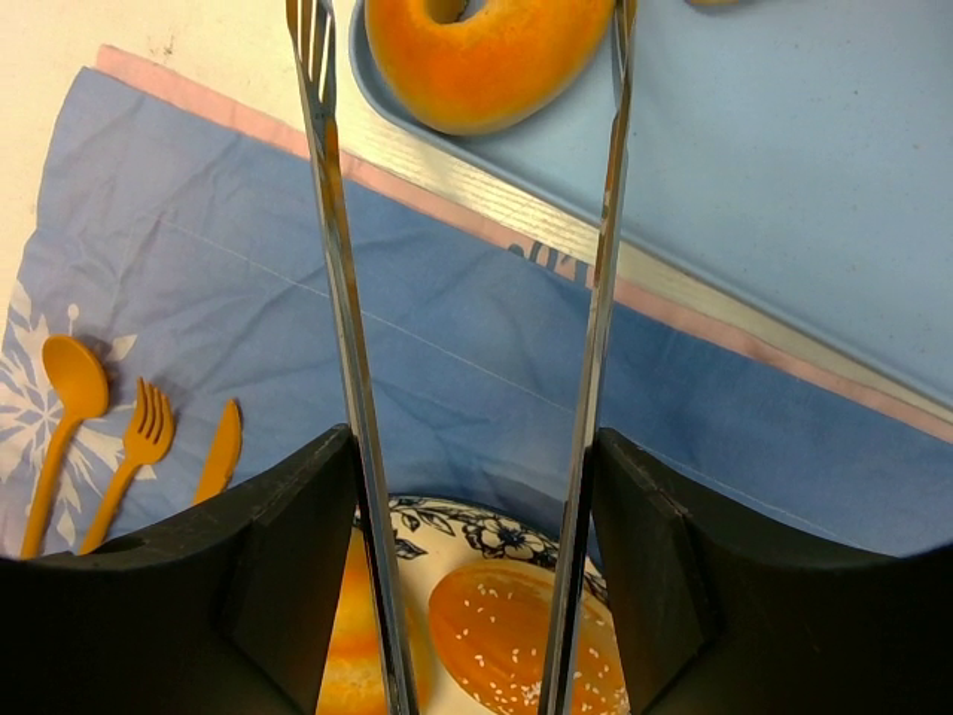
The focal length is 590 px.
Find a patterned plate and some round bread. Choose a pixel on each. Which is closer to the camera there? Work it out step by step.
Patterned plate: at (441, 535), depth ≈ 24.8 cm
Round bread: at (474, 75), depth ≈ 19.4 cm
Comparison: 19.4 < 24.8
Closer: round bread
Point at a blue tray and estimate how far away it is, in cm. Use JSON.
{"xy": [792, 140], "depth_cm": 20.7}
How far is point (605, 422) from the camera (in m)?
0.234
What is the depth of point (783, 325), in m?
0.216
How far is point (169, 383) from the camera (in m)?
0.275
